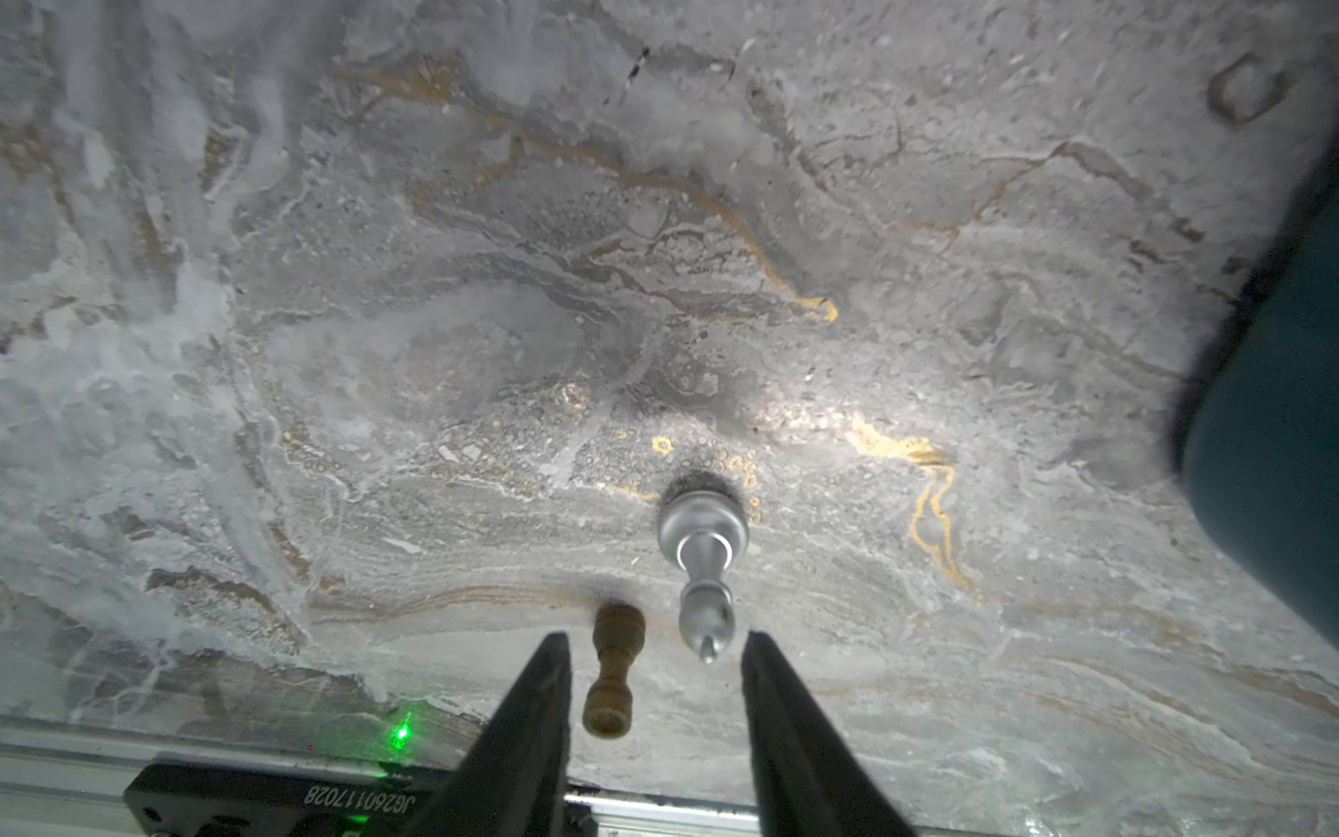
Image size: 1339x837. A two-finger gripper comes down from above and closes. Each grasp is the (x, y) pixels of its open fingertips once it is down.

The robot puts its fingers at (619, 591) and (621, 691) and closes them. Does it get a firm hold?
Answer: Yes

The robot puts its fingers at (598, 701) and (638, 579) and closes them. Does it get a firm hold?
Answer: Yes

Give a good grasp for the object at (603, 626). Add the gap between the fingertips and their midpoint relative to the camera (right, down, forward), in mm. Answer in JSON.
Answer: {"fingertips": [[577, 642], [656, 646]], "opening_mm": 25, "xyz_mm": [-14, 73, 147]}

